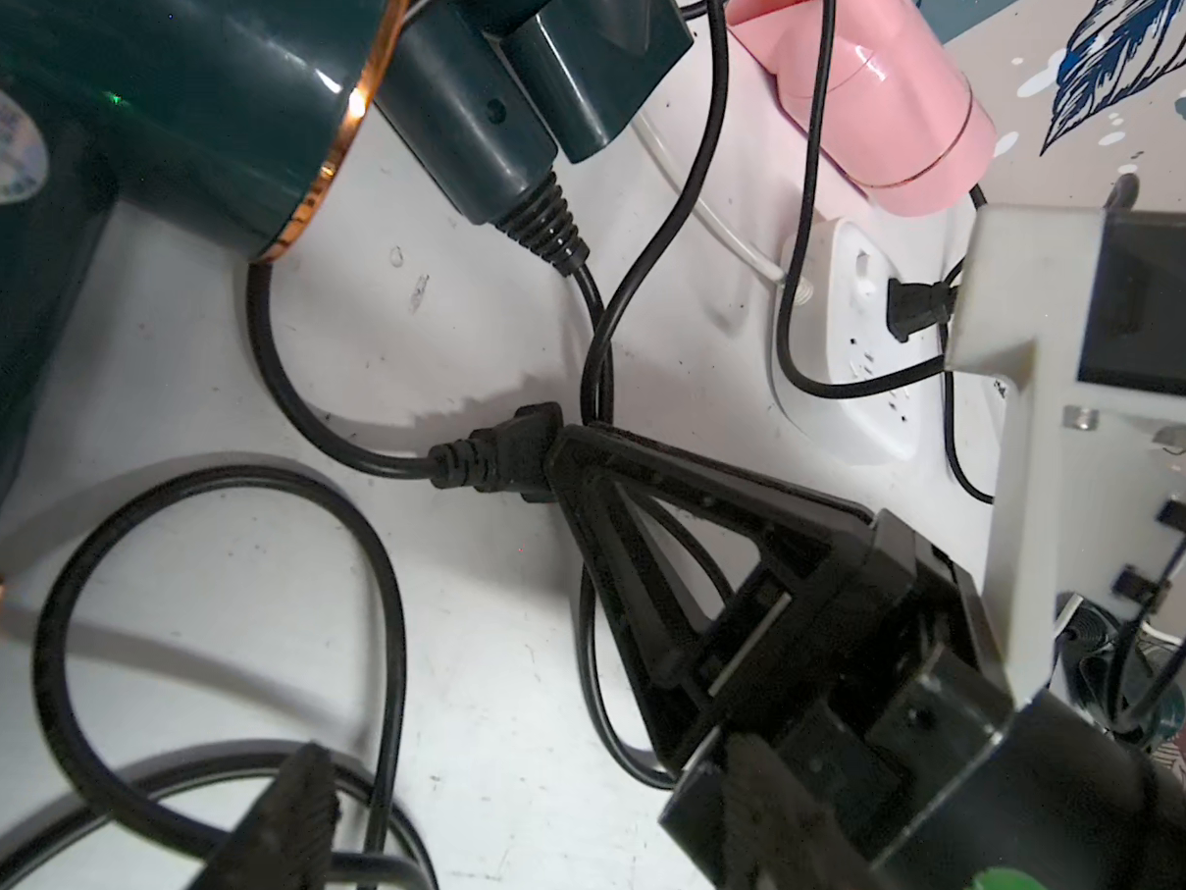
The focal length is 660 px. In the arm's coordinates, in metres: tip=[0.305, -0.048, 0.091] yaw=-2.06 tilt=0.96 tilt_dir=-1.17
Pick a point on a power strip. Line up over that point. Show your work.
Power strip: at (841, 340)
Going straight down, the gripper lands at: (303, 689)
Offset right in the image ≈ 0.218 m
Offset up in the image ≈ 0.112 m
Image right, in the arm's axes = (cos(yaw), sin(yaw)) = (cos(-2.06), sin(-2.06)) = (-0.470, -0.883)
Image up, in the arm's axes = (-sin(yaw), cos(yaw)) = (0.883, -0.470)
Move = offset right · image right + offset up · image up = 0.218 · (-0.470, -0.883) + 0.112 · (0.883, -0.470) = (-0.004, -0.245) m
New position = tip + move = (0.305, -0.048) + (-0.004, -0.245) = (0.301, -0.293) m
Distance to move = √((-0.004)² + (-0.245)²) = 0.245 m
Already lined up (within 0.02 m)? 0.245 ≥ 0.02, so no
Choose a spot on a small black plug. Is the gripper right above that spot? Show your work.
Small black plug: at (494, 463)
Going straight down, the gripper lands at: (303, 689)
Offset right in the image ≈ 0.044 m
Offset up in the image ≈ 0.051 m
Image right, in the arm's axes = (cos(yaw), sin(yaw)) = (cos(-2.06), sin(-2.06)) = (-0.470, -0.883)
Image up, in the arm's axes = (-sin(yaw), cos(yaw)) = (0.883, -0.470)
Move = offset right · image right + offset up · image up = 0.044 · (-0.470, -0.883) + 0.051 · (0.883, -0.470) = (0.024, -0.063) m
New position = tip + move = (0.305, -0.048) + (0.024, -0.063) = (0.329, -0.111) m
Distance to move = √(0.024² + (-0.063)²) = 0.067 m
Lined up (within 0.02 m)? 0.067 ≥ 0.02, so no
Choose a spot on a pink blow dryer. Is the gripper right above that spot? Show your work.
Pink blow dryer: at (906, 135)
Going straight down, the gripper lands at: (303, 689)
Offset right in the image ≈ 0.266 m
Offset up in the image ≈ 0.214 m
Image right, in the arm's axes = (cos(yaw), sin(yaw)) = (cos(-2.06), sin(-2.06)) = (-0.470, -0.883)
Image up, in the arm's axes = (-sin(yaw), cos(yaw)) = (0.883, -0.470)
Move = offset right · image right + offset up · image up = 0.266 · (-0.470, -0.883) + 0.214 · (0.883, -0.470) = (0.064, -0.335) m
New position = tip + move = (0.305, -0.048) + (0.064, -0.335) = (0.369, -0.383) m
Distance to move = √(0.064² + (-0.335)²) = 0.341 m
Lined up (within 0.02 m)? 0.341 ≥ 0.02, so no
